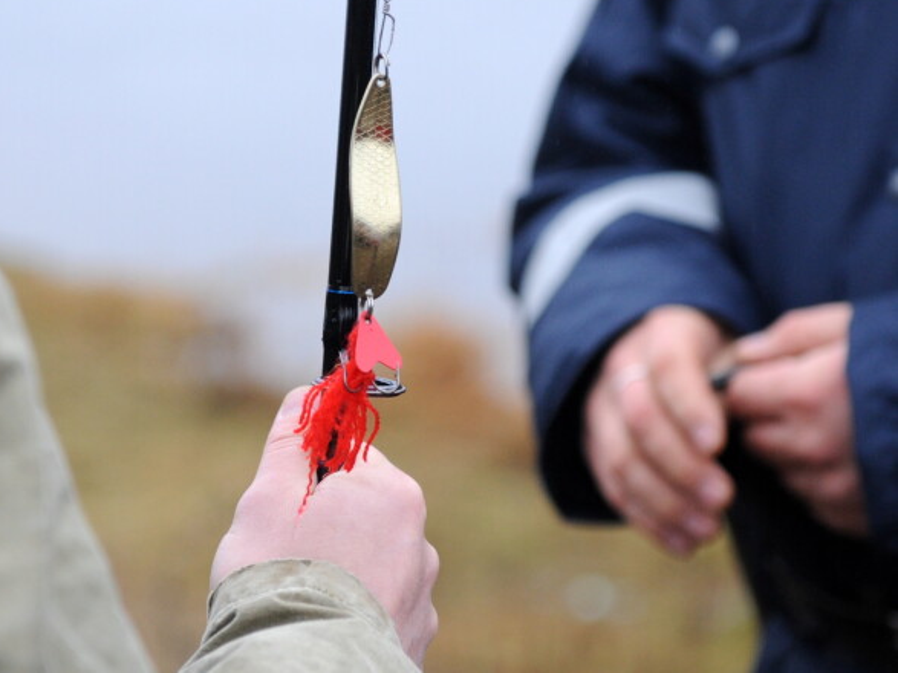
I need to know if the red plastic tassel seen at <338, 416> is closer than 0.32 m to the camera. Reply YES or NO. NO
What's the camera depth reading for point <854, 60>? [m] Answer in a sentence. Point <854, 60> sits about 1.006 m away.
Between the red plastic tassel seen at <338, 416> and point <805, 344>, how far is it? [m] Answer in a sentence. That's roughly 0.343 m.
How far away from the viewer does point <348, 334> sit? [m] Tell me briefly. Looks like 0.691 m.
